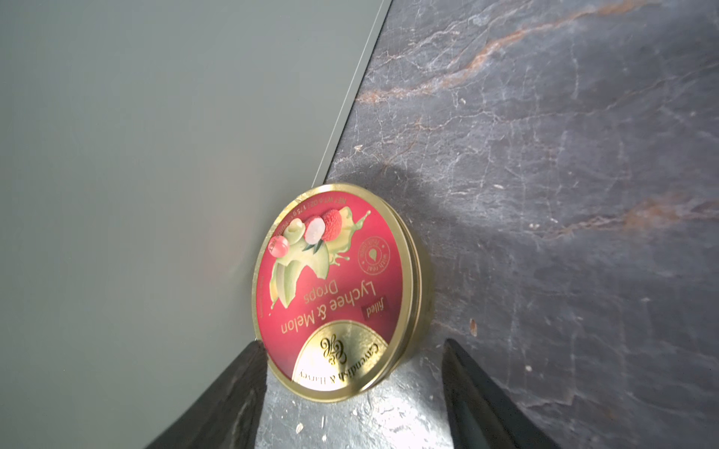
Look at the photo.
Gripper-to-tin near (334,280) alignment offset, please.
I'd say 0.008 m left and 0.005 m up.
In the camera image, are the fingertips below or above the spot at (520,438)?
The fingertips appear above the spot at (520,438) in the camera image.
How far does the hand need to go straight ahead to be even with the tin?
0.035 m ahead.
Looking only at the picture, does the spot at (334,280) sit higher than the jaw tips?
Yes.
